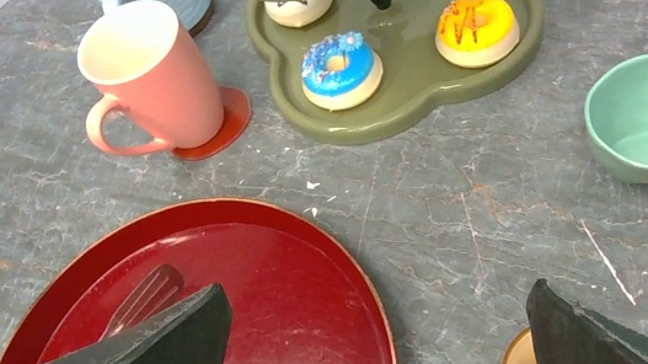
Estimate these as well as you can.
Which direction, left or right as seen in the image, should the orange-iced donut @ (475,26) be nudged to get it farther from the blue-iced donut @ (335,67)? right
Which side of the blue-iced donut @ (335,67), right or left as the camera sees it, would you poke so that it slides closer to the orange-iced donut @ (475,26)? left
